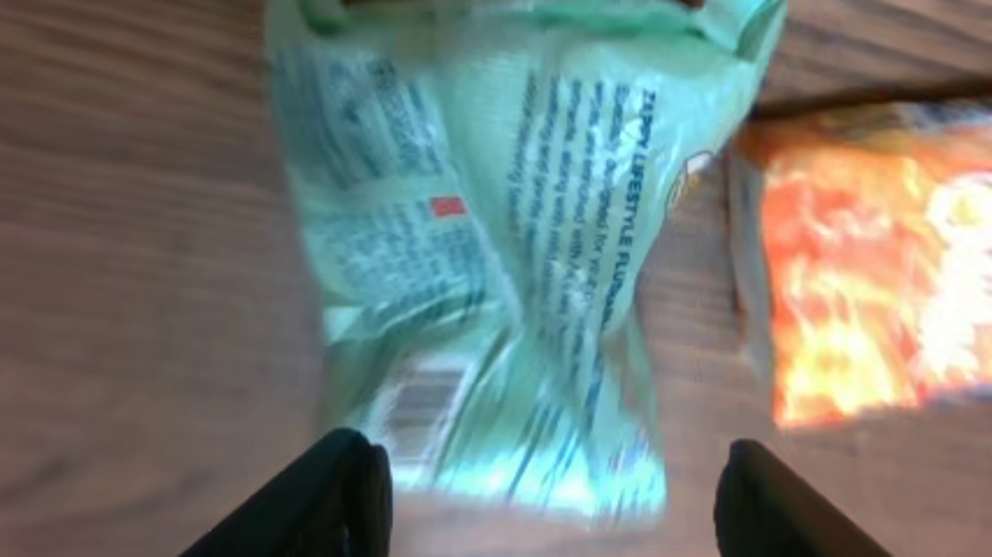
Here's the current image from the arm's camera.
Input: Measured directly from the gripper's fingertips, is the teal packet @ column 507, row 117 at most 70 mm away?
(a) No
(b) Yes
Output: (b) Yes
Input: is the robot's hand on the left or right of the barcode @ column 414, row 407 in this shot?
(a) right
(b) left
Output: (a) right
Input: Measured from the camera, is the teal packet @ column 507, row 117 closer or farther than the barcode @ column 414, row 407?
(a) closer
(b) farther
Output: (a) closer
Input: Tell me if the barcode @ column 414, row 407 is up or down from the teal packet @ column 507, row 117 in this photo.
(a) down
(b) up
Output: (a) down
